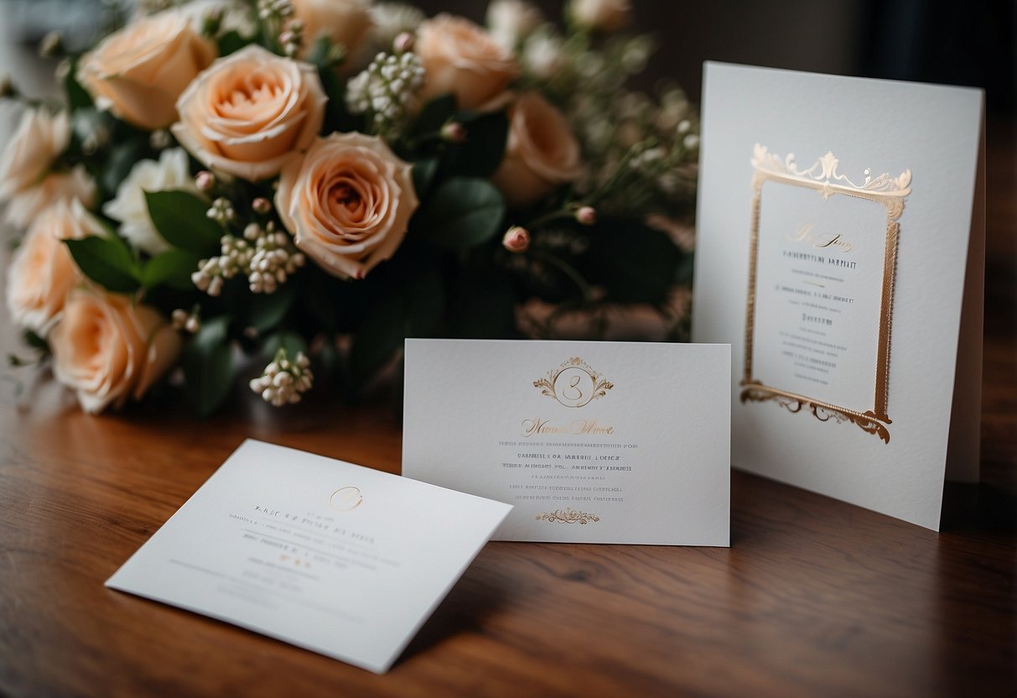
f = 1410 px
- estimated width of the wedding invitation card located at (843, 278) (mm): 114
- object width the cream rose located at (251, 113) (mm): 64
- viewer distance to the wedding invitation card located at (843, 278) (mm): 553
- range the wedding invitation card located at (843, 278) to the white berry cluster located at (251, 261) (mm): 242
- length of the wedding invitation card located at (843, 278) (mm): 174
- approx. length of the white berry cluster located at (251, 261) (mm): 47
